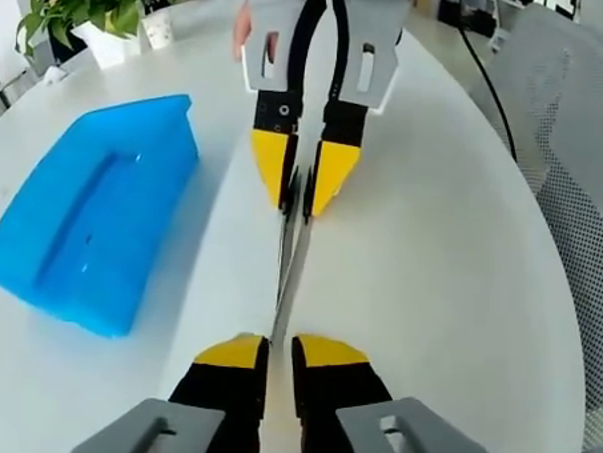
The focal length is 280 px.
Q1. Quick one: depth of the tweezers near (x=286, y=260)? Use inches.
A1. 6.1

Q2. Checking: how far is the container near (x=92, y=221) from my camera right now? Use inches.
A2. 6.7

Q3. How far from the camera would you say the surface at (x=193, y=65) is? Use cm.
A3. 34.8

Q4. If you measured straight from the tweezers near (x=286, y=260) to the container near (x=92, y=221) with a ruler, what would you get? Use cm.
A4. 15.1

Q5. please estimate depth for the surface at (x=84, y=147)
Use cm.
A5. 18.7

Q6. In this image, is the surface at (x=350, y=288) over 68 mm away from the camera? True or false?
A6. true

